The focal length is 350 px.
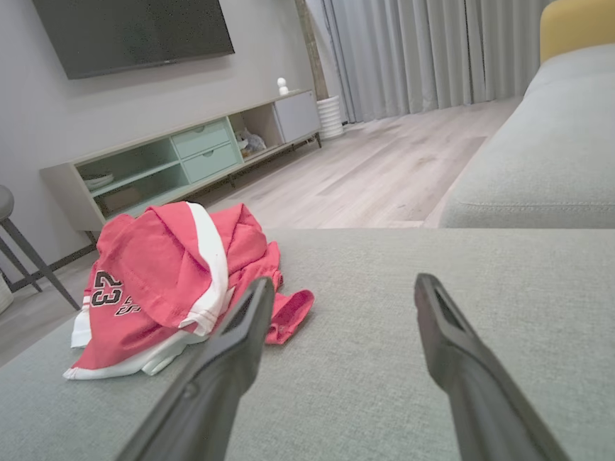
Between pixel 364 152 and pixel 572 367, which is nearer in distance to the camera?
pixel 572 367

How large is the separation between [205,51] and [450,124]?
1.85 metres

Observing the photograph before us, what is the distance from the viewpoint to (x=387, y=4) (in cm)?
334.4

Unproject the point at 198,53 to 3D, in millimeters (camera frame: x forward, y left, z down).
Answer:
(2530, 734, -1197)

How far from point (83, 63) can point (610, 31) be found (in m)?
2.96

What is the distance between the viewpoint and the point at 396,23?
3.37 metres

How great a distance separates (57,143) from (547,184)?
2.27m

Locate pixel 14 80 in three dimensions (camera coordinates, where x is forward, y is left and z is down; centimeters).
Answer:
(183.6, 142.5, -73.0)

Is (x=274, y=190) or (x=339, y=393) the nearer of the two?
(x=339, y=393)

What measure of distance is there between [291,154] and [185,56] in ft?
3.70

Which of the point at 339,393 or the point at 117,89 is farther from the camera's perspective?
the point at 117,89

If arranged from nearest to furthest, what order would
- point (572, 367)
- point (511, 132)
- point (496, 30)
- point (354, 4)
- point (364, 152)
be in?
point (572, 367) < point (511, 132) < point (364, 152) < point (496, 30) < point (354, 4)

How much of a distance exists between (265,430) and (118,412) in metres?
0.14

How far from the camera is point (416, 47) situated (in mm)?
3350

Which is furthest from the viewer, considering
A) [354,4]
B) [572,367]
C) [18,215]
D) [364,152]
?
[354,4]

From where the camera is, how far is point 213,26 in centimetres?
262.0

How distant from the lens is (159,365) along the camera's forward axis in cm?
30.2

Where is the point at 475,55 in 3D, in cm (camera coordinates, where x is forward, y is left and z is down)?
(309.2, -150.1, -156.3)

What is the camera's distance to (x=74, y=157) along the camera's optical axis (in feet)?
6.70

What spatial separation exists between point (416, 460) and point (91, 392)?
291 mm

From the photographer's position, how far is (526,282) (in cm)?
26.1

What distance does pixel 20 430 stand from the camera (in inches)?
12.04

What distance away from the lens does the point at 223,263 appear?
0.33 m
